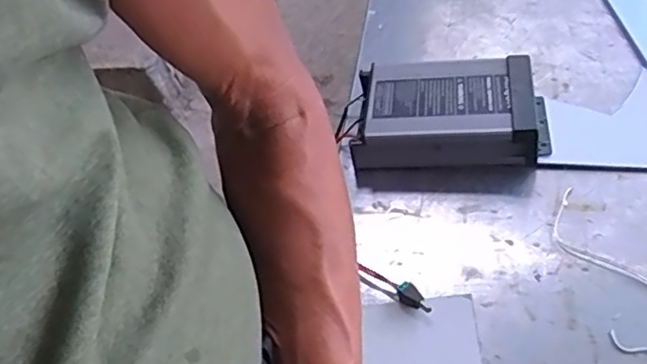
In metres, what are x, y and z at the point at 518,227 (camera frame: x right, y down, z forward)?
(0.175, 0.041, 0.524)

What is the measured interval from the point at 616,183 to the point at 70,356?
1.585ft

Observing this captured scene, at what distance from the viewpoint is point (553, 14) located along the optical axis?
730 millimetres

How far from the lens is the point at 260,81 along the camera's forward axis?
32.5 cm

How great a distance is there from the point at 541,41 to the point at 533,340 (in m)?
0.380

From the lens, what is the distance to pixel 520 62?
0.588m

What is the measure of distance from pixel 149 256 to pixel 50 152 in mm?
59

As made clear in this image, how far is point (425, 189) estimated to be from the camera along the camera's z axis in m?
0.577

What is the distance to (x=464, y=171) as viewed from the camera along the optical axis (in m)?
0.572

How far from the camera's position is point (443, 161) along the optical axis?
57.5 centimetres

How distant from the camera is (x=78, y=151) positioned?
0.817ft

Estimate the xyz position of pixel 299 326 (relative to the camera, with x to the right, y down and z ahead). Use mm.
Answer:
(-12, 77, 333)

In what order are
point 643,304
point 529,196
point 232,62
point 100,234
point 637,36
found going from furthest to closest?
point 637,36 > point 529,196 > point 643,304 > point 232,62 > point 100,234

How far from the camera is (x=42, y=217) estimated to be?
0.814ft

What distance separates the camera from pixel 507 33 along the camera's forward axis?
70.1cm

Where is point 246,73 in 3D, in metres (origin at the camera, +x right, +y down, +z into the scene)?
(-0.039, -0.056, 0.315)

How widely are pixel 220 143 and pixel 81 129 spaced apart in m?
0.125

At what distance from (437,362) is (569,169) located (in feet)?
0.760

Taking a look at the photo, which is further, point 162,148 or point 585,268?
point 585,268

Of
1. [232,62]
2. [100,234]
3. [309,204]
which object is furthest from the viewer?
[309,204]

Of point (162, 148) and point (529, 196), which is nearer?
point (162, 148)

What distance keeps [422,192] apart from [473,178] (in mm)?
51
